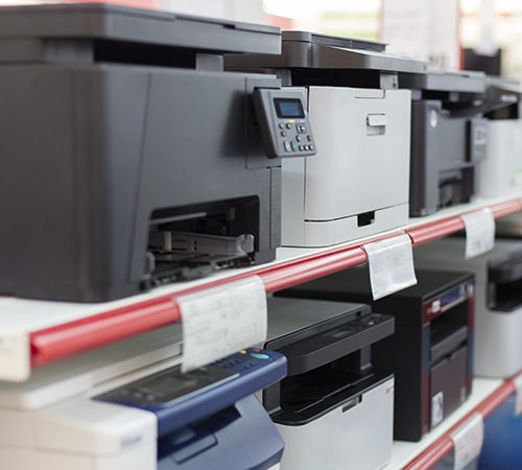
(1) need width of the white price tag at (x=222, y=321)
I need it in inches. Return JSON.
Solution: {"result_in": 4.5}
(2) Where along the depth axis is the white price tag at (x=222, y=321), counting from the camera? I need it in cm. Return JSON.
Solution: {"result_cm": 182.3}
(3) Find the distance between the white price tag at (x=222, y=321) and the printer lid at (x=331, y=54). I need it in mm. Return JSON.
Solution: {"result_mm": 692}
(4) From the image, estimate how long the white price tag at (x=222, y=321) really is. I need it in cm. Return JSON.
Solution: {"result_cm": 16.5}
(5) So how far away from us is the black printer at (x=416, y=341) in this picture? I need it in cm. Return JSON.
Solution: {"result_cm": 265.3}
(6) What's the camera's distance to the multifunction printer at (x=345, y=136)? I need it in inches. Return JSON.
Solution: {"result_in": 88.4}
